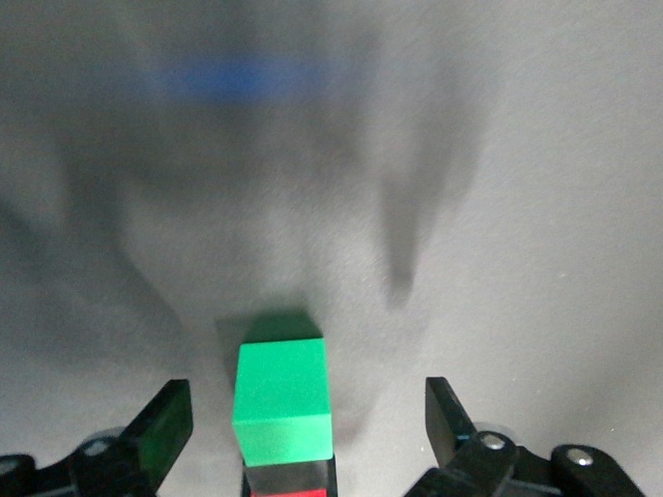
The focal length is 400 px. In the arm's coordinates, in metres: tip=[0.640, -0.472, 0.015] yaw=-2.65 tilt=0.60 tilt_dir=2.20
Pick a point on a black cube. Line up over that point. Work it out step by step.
Black cube: pixel (291, 475)
Where the gripper would land: (309, 404)
Error right in the picture ≈ -0.010 m
Error up in the picture ≈ -0.030 m
Picture right, in the arm's axes = (cos(yaw), sin(yaw)) = (cos(-2.65), sin(-2.65)) = (-0.882, -0.472)
Picture up, in the arm's axes = (-sin(yaw), cos(yaw)) = (0.472, -0.882)
Move = error right · picture right + error up · picture up = -0.010 · (-0.882, -0.472) + (-0.030) · (0.472, -0.882) = (-0.005, 0.031) m
New position = tip + move = (0.640, -0.472) + (-0.005, 0.031) = (0.635, -0.441) m
Length of the move = √((-0.005)² + 0.031²) = 0.031 m
Already lined up (within 0.02 m)? 0.031 ≥ 0.02, so no
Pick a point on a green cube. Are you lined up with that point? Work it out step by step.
Green cube: pixel (282, 398)
Where the gripper would land: (309, 404)
Error right in the picture ≈ -0.009 m
Error up in the picture ≈ 0.023 m
Picture right, in the arm's axes = (cos(yaw), sin(yaw)) = (cos(-2.65), sin(-2.65)) = (-0.882, -0.472)
Picture up, in the arm's axes = (-sin(yaw), cos(yaw)) = (0.472, -0.882)
Move = error right · picture right + error up · picture up = -0.009 · (-0.882, -0.472) + 0.023 · (0.472, -0.882) = (0.019, -0.016) m
New position = tip + move = (0.640, -0.472) + (0.019, -0.016) = (0.659, -0.488) m
Length of the move = √(0.019² + (-0.016)²) = 0.025 m
Lined up (within 0.02 m)? 0.025 ≥ 0.02, so no
